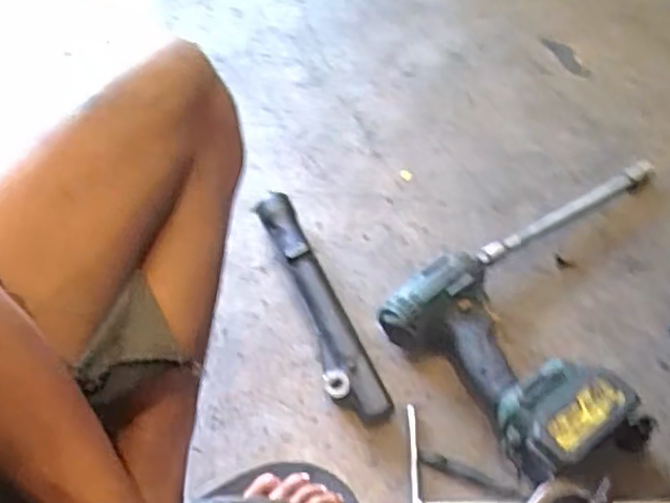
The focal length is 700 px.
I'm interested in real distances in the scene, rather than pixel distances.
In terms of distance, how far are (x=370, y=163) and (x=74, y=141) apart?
20.28 inches

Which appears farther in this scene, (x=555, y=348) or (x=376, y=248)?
(x=376, y=248)

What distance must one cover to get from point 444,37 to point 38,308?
0.761 metres

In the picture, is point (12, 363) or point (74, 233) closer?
point (12, 363)

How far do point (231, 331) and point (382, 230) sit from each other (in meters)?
0.216

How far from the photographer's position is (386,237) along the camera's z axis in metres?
0.847

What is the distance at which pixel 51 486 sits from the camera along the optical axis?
395 mm

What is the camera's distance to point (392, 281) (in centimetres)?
80.6

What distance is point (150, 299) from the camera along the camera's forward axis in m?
0.489

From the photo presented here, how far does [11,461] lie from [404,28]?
84.1 centimetres

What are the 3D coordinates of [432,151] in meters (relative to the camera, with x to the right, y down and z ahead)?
(0.130, -0.132, 0.926)

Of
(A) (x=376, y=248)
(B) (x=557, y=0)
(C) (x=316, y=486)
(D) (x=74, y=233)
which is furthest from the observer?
(B) (x=557, y=0)

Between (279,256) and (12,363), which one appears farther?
(279,256)

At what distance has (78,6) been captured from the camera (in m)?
1.221

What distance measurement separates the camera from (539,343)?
75.4cm

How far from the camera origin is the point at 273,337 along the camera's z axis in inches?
30.56

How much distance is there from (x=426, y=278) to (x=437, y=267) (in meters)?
0.024

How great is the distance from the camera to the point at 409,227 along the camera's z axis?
0.868 m

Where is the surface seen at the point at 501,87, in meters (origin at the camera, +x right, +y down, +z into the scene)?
(0.224, -0.219, 0.934)

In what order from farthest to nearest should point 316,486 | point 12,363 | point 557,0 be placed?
1. point 557,0
2. point 316,486
3. point 12,363

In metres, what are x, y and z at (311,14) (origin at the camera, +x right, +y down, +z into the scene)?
(-0.034, -0.363, 1.085)

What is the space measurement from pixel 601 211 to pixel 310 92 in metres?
0.425

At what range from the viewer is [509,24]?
1.052m
